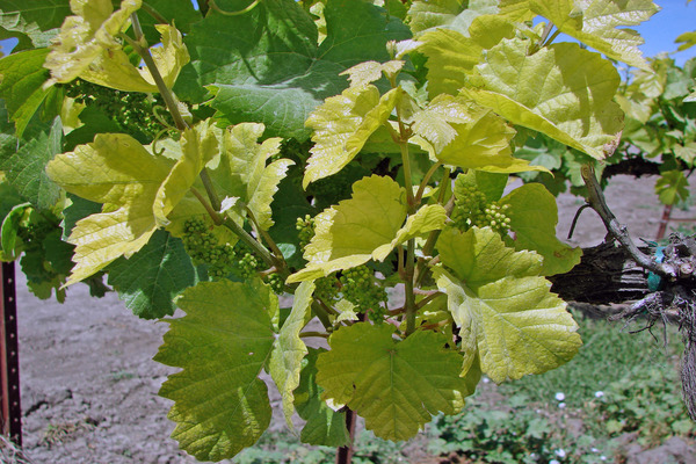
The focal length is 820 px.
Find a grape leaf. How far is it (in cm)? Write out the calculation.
Position in the image: (552, 93)
Endpoints: (477, 66), (622, 118)
Span in pixels = sqrt((622 - 477)^2 + (118 - 66)^2) = 154 px
True span ≈ 9.8 cm
Distance = focal length * true span / span in pixels = 820 * 9.8 / 154 = 52.2 cm
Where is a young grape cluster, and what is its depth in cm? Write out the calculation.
Position in the image: (121, 107)
Endpoints: (66, 85), (172, 123)
Span in pixels = sqrt((172 - 66)^2 + (123 - 85)^2) = 113 px
True span ≈ 8.5 cm
Distance = focal length * true span / span in pixels = 820 * 8.5 / 113 = 61.7 cm
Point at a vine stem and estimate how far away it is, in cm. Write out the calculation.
Position in the image: (618, 227)
Endpoints: (580, 168), (665, 276)
Span in pixels = sqrt((665 - 580)^2 + (276 - 168)^2) = 137 px
True span ≈ 10.5 cm
Distance = focal length * true span / span in pixels = 820 * 10.5 / 137 = 62.8 cm
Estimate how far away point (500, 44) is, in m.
0.521
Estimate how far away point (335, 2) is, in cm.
63.4
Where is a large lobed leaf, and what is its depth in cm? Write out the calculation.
Position in the image: (219, 367)
Endpoints: (210, 459), (229, 281)
Span in pixels = sqrt((229 - 210)^2 + (459 - 281)^2) = 179 px
True span ≈ 11.6 cm
Distance = focal length * true span / span in pixels = 820 * 11.6 / 179 = 53.1 cm
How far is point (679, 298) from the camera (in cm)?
65.3
